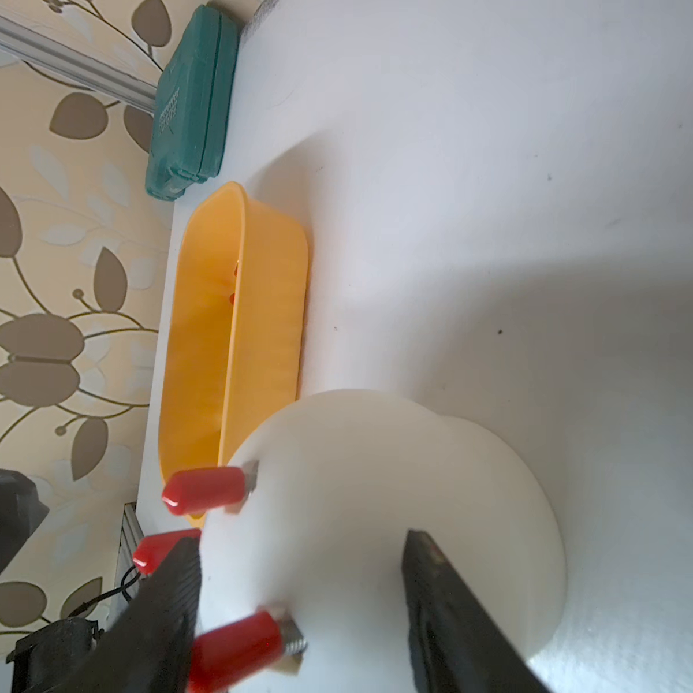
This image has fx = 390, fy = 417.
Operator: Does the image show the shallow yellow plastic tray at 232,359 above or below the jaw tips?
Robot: above
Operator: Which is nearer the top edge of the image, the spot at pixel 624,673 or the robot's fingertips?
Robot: the robot's fingertips
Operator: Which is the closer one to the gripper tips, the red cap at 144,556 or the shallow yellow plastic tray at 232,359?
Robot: the red cap
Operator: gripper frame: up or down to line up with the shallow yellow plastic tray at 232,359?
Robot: down
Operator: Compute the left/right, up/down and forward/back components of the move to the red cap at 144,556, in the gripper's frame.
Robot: left by 5.1 cm, then down by 2.9 cm, then forward by 2.1 cm
